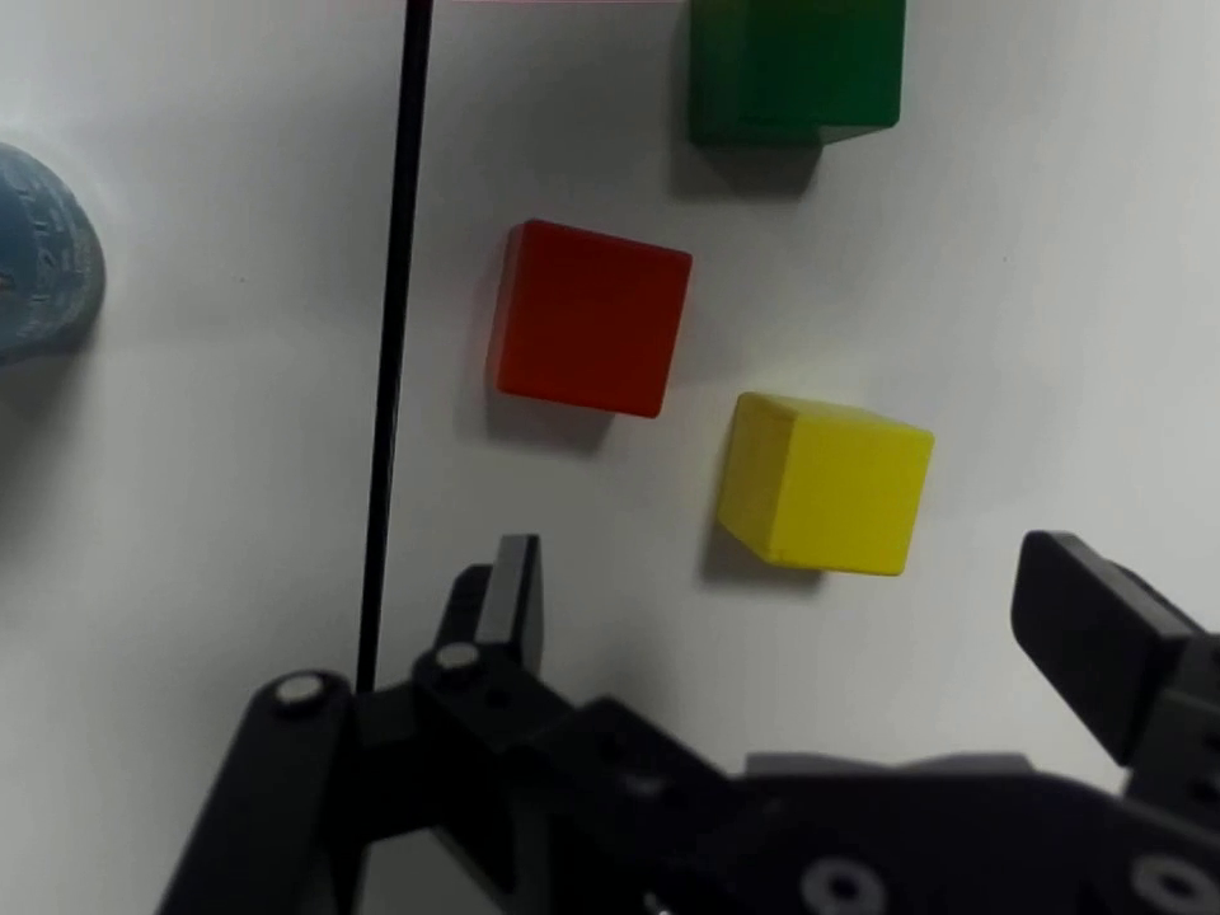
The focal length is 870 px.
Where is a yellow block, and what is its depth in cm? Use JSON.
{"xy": [826, 461], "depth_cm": 27.2}
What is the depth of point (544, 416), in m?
0.303
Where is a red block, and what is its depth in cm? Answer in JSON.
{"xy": [590, 300], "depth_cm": 24.6}
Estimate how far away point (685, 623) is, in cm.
33.0
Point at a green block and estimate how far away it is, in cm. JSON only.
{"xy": [793, 59], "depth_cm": 24.3}
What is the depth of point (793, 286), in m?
0.310
